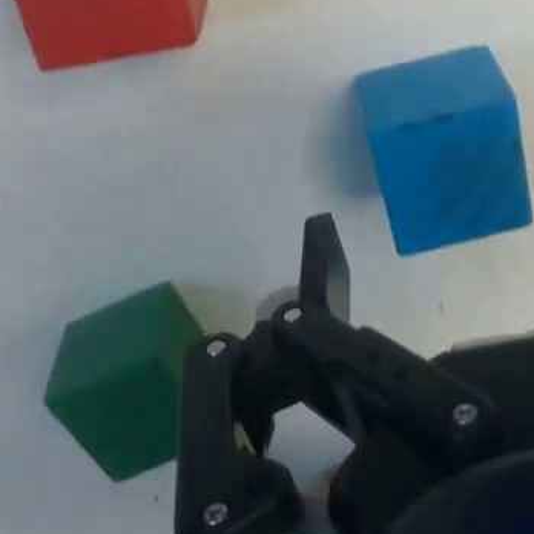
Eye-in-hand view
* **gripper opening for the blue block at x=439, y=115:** 1.9 in
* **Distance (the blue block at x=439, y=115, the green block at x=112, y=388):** 6.2 in
